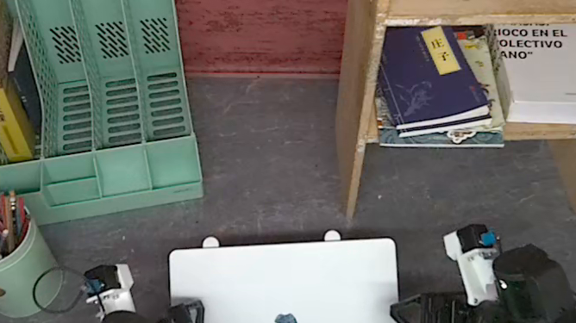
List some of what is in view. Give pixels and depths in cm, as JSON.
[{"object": "dark book in organizer", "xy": [22, 72], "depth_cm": 101.5}, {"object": "white book", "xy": [552, 72], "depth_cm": 89.4}, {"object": "green plastic file organizer", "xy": [97, 45], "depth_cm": 116.5}, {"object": "dark blue book", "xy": [429, 85], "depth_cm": 88.8}, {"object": "book stack under blue book", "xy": [492, 135], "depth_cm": 86.3}, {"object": "green pencil cup", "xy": [18, 282], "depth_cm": 84.4}]
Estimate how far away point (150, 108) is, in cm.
117.3
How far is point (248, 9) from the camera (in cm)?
114.3
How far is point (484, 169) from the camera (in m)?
1.10
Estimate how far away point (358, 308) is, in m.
0.83
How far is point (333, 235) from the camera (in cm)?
85.4
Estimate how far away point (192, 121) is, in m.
1.15
